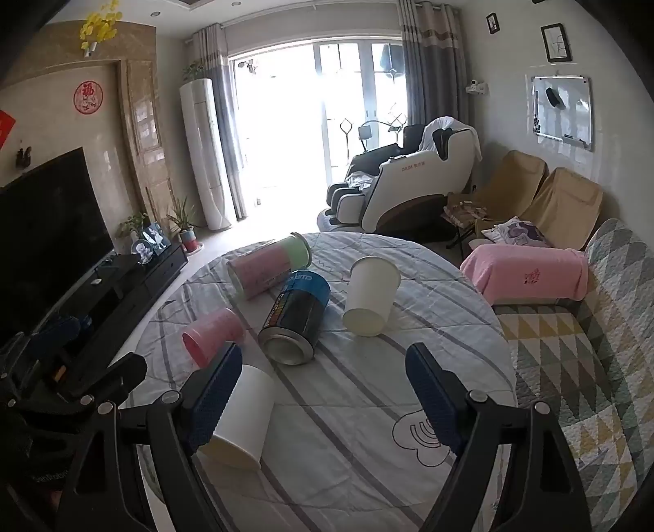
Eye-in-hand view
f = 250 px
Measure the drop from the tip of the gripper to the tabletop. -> 0.131 metres
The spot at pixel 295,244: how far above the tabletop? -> 0.054 metres
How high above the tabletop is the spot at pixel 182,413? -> 0.166 metres
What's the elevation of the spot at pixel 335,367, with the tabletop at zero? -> 0.000 metres
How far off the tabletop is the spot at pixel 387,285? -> 0.048 metres
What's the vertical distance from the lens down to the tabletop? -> 0.234 metres
